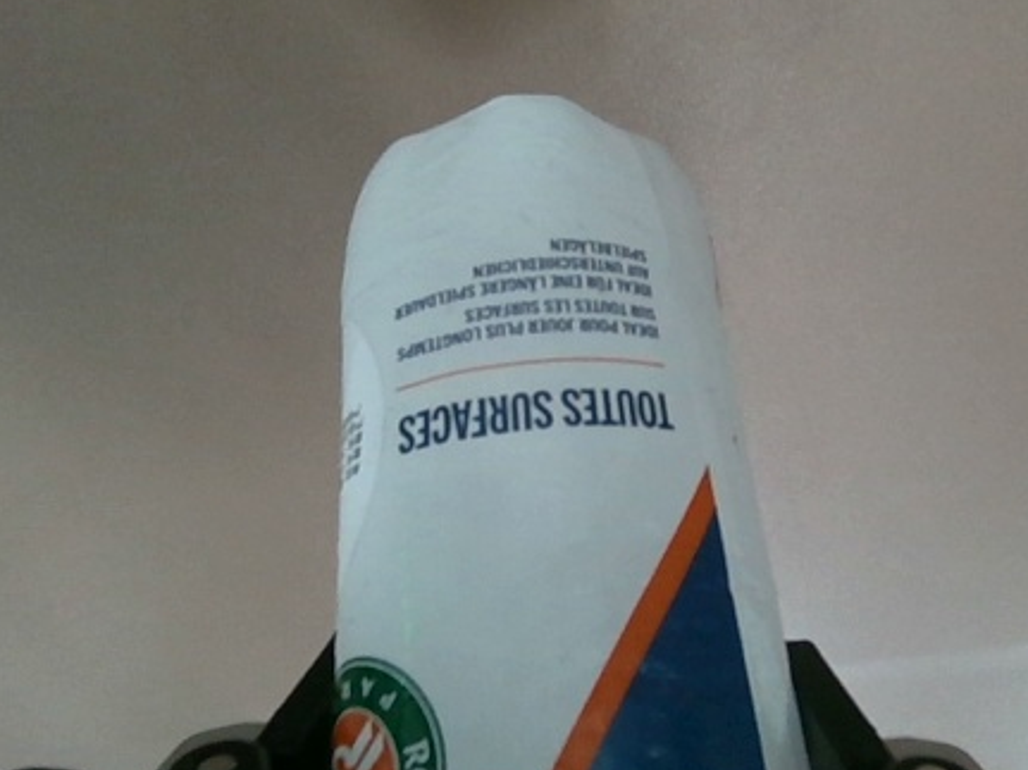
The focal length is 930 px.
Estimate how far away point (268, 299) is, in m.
0.30
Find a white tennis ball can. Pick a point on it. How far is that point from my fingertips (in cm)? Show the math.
Where the fingertips would meet: pixel (579, 702), depth ~ 16.4 cm
White tennis ball can: pixel (568, 737), depth ~ 10.5 cm
Forward = object depth - fingertip depth = 10.5 - 16.4 = -5.9 cm
Right of the fingertips ~ 0.3 cm
Down from the fingertips ~ -1.9 cm
Distance = sqrt(forward**2 + right**2 + down**2) = sqrt((-5.9)**2 + 0.3**2 + (-1.9)**2) = 6.2 cm
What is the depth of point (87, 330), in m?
0.30
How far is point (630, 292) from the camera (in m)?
0.13
